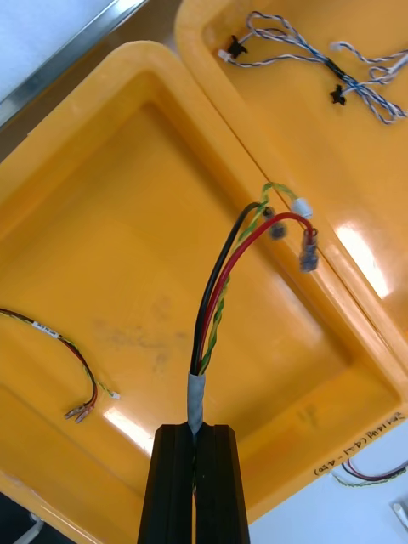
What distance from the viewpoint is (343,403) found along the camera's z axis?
305mm

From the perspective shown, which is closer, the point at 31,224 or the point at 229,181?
the point at 229,181

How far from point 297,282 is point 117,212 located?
166 mm

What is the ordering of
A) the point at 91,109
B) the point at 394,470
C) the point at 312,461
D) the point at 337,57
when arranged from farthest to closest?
the point at 394,470, the point at 312,461, the point at 337,57, the point at 91,109

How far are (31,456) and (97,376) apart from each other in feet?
0.284

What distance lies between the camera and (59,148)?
0.195m

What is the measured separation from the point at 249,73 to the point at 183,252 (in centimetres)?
14.5

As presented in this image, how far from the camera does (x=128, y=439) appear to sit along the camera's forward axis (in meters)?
0.335

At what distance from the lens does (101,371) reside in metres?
0.309

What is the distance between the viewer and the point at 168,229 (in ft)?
0.908

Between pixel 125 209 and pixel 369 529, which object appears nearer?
pixel 125 209

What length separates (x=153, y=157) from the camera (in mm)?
260

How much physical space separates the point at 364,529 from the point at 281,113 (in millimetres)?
494

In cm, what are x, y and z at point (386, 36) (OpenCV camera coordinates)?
(14.1, -17.5, 24.7)

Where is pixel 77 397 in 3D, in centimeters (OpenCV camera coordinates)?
(-11.2, 11.9, 31.5)

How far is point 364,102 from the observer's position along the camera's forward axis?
0.850 ft

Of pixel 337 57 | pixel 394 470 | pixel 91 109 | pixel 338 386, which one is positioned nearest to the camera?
pixel 91 109

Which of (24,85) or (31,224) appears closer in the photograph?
(24,85)

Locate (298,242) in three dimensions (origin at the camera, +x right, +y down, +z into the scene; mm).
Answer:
(68, -19, 223)

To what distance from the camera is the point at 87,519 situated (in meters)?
0.297

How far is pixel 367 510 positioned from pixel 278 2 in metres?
0.534

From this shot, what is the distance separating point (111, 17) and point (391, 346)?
0.302 meters

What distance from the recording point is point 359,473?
38.6 cm
